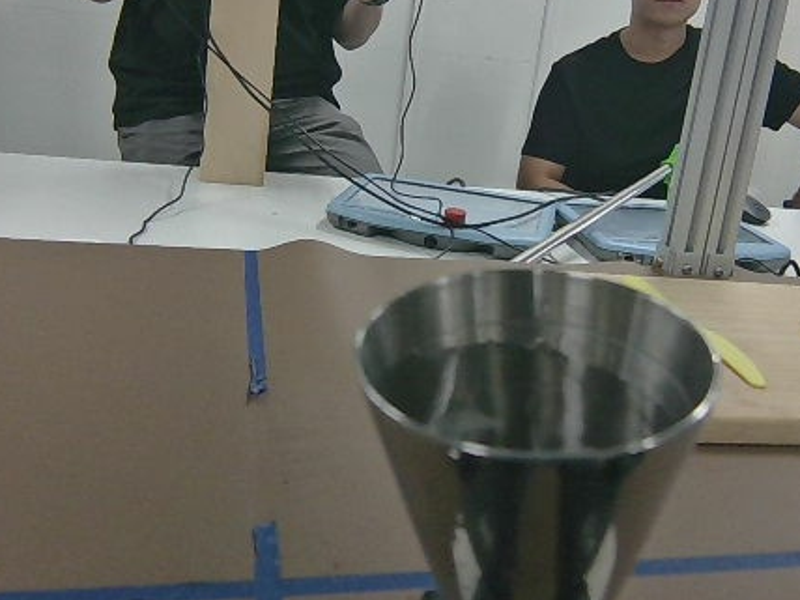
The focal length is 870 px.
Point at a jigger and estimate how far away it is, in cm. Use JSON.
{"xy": [542, 399], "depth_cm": 14.4}
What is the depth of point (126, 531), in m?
0.359
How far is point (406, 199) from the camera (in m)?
1.218
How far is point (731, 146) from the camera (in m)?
0.761
